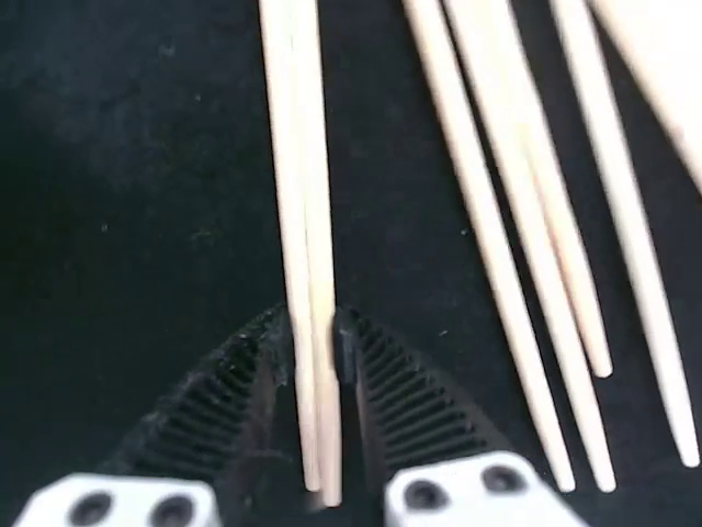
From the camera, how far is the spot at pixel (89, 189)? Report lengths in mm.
~109 mm
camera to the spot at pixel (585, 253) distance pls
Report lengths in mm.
~116 mm
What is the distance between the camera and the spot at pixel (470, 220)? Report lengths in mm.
~113 mm
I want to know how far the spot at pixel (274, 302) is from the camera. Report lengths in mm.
~117 mm
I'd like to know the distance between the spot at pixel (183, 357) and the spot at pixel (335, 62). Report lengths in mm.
~76 mm
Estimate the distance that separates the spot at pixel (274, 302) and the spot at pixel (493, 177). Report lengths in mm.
~57 mm
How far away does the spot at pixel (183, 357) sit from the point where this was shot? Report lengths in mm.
~120 mm
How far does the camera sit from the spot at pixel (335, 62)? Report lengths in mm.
~104 mm
